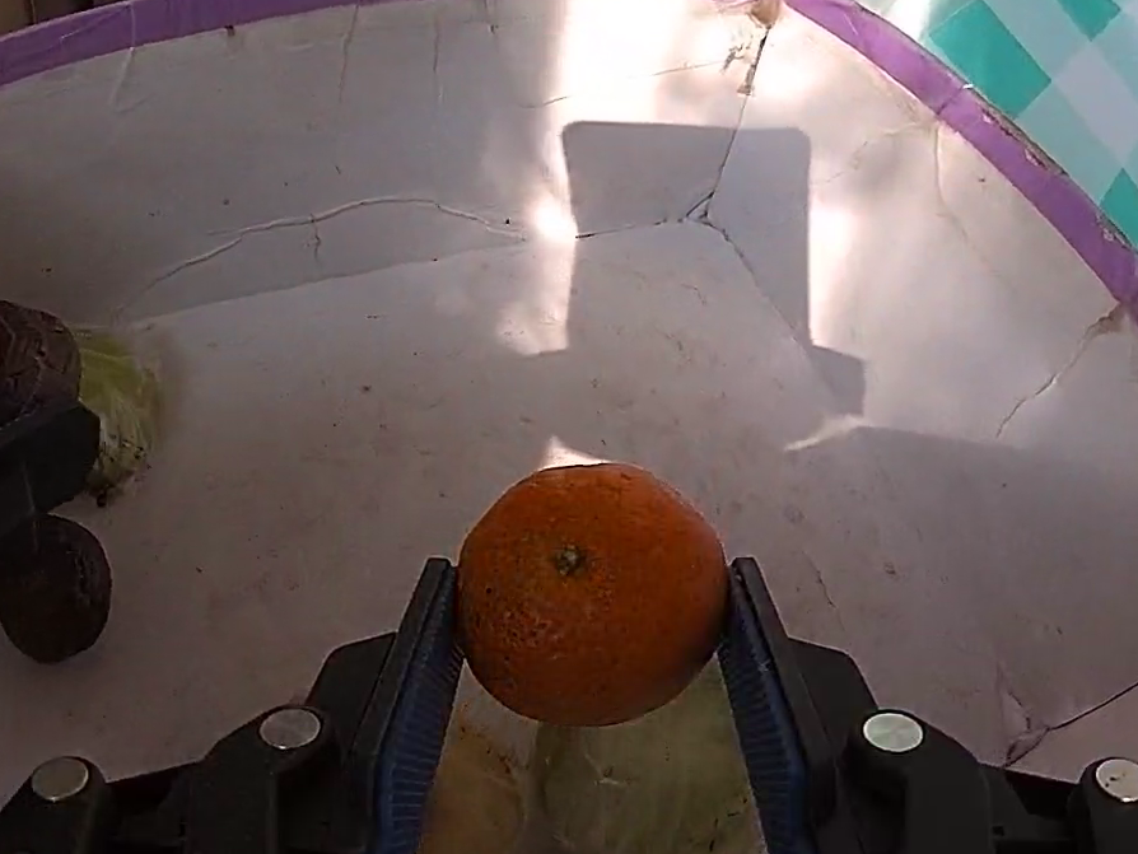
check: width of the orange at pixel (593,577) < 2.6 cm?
Nope.
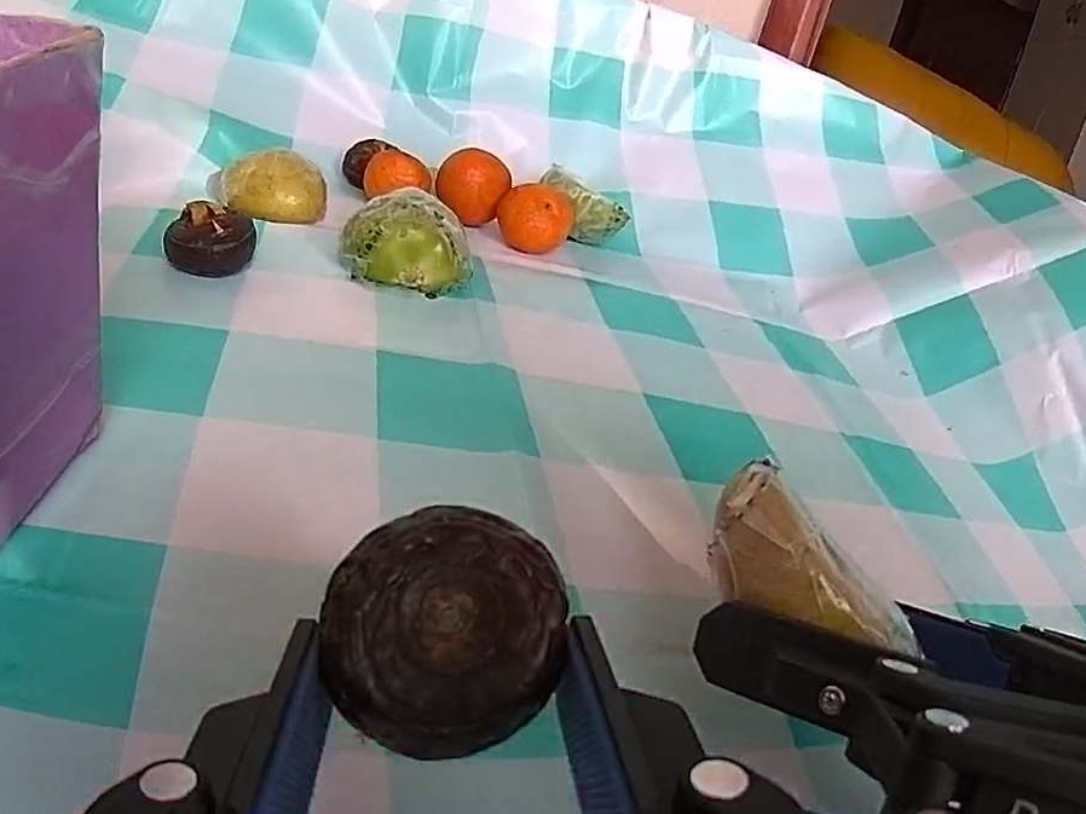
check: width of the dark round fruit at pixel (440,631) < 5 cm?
Yep.
